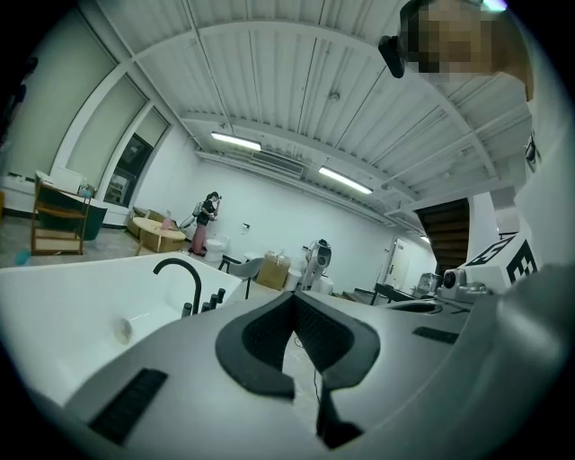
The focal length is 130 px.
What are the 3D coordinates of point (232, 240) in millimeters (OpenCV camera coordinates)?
(-1493, 333, 3442)

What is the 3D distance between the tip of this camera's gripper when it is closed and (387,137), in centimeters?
234.5

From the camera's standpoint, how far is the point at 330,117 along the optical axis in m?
1.563

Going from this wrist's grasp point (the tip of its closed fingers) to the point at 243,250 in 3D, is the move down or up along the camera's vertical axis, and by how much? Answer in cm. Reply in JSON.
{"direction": "down", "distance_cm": 53.8}

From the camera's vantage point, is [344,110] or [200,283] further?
[344,110]

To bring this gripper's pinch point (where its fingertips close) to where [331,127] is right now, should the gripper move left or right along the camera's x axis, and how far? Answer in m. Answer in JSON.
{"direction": "right", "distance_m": 0.645}

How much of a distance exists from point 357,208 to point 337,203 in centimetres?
56.3

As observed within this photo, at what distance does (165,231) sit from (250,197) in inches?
103.72

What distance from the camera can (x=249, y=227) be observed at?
3.506 meters

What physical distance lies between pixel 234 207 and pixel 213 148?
198.3cm

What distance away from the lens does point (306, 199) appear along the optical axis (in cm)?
367.2

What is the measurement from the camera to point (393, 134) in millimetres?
1360

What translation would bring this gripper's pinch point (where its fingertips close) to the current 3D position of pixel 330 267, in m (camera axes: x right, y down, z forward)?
(1.149, 1.047, 3.498)

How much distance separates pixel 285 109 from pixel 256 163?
5.432ft

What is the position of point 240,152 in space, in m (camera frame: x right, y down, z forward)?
(-1.262, -1.983, 3.185)

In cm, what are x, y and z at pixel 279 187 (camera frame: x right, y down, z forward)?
(-23.9, -111.6, 364.1)

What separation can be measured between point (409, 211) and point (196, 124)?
548.8 centimetres

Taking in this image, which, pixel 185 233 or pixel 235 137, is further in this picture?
pixel 185 233

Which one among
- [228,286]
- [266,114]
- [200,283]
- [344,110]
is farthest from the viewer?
[266,114]

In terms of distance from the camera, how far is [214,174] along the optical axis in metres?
3.511

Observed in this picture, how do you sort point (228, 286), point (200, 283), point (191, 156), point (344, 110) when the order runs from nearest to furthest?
point (200, 283) < point (228, 286) < point (344, 110) < point (191, 156)

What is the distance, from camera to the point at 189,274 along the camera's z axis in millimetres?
1075

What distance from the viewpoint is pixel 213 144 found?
124.71 inches

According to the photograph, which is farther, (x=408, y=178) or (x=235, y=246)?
(x=235, y=246)

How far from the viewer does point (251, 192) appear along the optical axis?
11.726 feet

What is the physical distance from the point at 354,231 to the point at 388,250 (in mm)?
1471

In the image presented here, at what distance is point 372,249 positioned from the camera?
376.8cm
